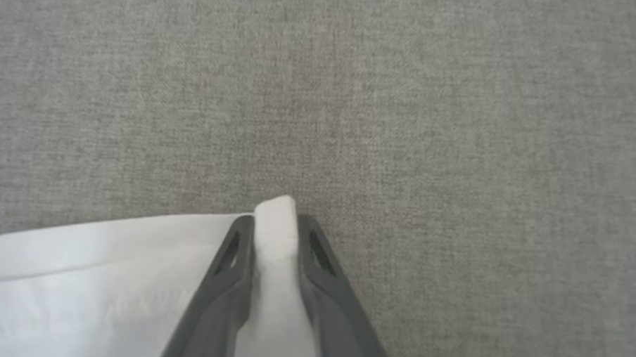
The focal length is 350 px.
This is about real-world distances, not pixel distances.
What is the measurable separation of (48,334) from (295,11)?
12.6 cm

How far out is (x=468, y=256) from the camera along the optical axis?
109mm

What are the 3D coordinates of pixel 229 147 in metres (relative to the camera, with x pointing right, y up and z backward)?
(-0.028, 0.010, -0.107)

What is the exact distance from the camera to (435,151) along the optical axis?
4.50 inches

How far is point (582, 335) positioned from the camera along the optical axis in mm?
108

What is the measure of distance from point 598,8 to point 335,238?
0.13 metres

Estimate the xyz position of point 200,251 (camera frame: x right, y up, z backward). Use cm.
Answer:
(-3.4, -2.1, -9.6)

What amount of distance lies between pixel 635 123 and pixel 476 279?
3.16 inches

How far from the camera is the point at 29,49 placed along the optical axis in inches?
4.27

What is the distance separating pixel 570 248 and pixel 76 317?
0.488 ft

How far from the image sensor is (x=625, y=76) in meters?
0.13

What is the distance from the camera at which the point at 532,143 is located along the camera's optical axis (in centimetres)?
11.9

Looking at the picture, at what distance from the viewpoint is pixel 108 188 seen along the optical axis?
3.96 inches

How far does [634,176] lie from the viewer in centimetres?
12.0

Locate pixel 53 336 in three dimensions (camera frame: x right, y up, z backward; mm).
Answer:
(-73, -44, -87)

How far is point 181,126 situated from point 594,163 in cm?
13.5

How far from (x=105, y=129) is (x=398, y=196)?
95mm

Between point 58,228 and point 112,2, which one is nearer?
point 58,228

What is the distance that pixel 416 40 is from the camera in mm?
123

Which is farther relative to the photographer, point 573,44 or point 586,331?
point 573,44

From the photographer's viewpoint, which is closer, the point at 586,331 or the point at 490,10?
the point at 586,331
